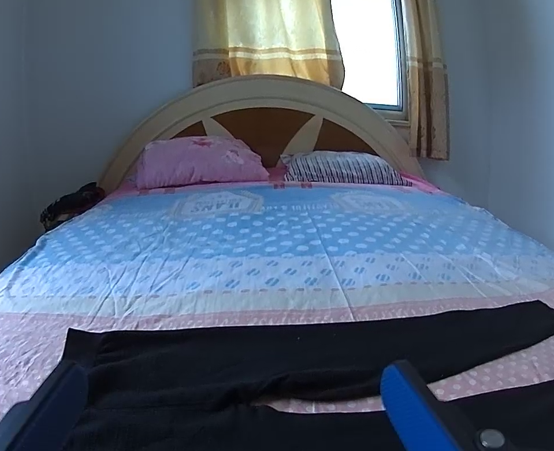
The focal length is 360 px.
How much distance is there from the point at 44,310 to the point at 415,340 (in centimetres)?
63.1

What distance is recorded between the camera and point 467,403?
33.1cm

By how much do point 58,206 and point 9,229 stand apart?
0.382 meters

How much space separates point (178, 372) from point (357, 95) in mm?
2083

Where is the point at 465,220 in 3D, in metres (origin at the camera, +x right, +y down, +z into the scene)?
(0.680, -0.035, 1.142)

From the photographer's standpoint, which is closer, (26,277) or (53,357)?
(53,357)

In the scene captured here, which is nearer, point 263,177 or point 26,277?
point 26,277

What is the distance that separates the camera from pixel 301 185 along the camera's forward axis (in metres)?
1.559

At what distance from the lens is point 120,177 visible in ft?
6.332

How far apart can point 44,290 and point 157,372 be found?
39.5 centimetres

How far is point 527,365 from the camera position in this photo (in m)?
0.380

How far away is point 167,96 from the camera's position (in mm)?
1900

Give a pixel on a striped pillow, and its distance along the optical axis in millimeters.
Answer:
(344, 168), 1729 millimeters

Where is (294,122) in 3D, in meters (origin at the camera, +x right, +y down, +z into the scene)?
(0.107, -0.587, 1.959)

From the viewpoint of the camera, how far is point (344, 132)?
199.7 centimetres

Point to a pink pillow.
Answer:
(202, 161)

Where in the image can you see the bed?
(300, 250)

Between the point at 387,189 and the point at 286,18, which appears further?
the point at 286,18

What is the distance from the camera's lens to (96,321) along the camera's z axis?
0.516 meters

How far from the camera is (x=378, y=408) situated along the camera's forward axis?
0.353 m
